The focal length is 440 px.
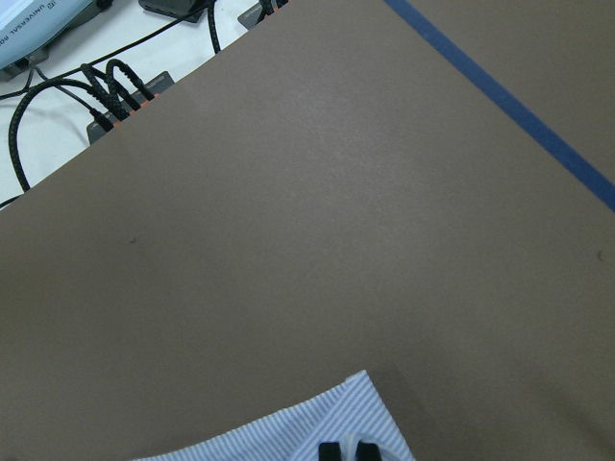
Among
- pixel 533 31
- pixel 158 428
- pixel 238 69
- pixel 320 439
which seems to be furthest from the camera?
pixel 238 69

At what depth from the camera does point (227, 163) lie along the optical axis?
0.876 feet

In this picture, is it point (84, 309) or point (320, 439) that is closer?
point (320, 439)

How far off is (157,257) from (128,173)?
0.063m

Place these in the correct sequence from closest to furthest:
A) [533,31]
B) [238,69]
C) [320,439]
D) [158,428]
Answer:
[320,439] < [158,428] < [533,31] < [238,69]

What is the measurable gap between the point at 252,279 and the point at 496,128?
15.4cm

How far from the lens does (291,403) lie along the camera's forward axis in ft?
0.703

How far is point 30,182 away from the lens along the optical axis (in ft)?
1.410

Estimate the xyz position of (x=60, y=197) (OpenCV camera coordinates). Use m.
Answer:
(-0.160, -0.020, 0.285)

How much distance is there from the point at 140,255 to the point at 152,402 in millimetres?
82

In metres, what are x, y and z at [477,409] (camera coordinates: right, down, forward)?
(0.075, 0.080, 0.197)

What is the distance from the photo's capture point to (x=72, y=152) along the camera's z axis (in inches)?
16.98

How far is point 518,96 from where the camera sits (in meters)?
0.242

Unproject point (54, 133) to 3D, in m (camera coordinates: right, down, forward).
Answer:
(-0.255, -0.096, 0.444)

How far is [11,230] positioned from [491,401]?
29.6cm

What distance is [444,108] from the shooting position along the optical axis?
0.249m

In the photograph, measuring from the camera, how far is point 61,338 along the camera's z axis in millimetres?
252

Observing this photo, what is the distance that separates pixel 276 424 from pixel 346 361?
1.74 inches

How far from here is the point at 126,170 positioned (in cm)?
28.1

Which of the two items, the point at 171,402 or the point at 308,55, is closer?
the point at 171,402

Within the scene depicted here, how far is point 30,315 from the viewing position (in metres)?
0.261

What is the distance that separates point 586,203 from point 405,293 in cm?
9.8

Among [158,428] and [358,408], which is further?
[158,428]
